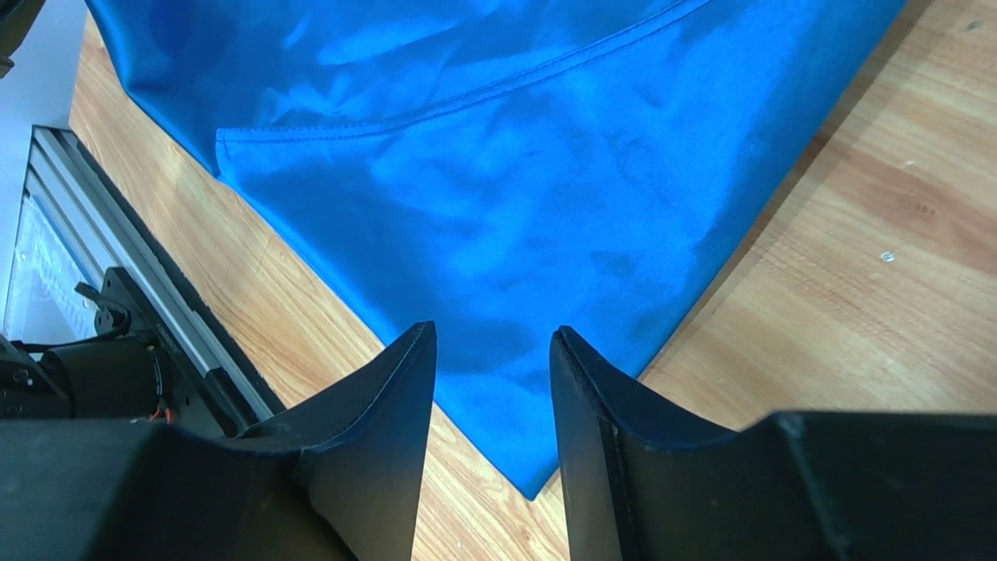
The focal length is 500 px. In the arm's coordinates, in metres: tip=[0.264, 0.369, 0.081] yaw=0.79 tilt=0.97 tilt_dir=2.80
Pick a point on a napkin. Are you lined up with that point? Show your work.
Napkin: at (504, 151)
Where the gripper would land, going straight down: (573, 315)
Gap right in the picture ~ -0.032 m
Gap up in the picture ~ 0.069 m
Picture right, in the arm's axes = (cos(yaw), sin(yaw)) = (cos(0.79), sin(0.79)) = (0.704, 0.710)
Picture up, in the arm's axes = (-sin(yaw), cos(yaw)) = (-0.710, 0.704)
Move = gap right * picture right + gap up * picture up = -0.032 * (0.704, 0.710) + 0.069 * (-0.710, 0.704) = (-0.072, 0.026) m
Target = tip + move = (0.264, 0.369) + (-0.072, 0.026) = (0.192, 0.395) m
Distance to move = sqrt((-0.072)**2 + 0.026**2) = 0.077 m
Lined up (within 0.02 m)? 0.077 >= 0.02, so no
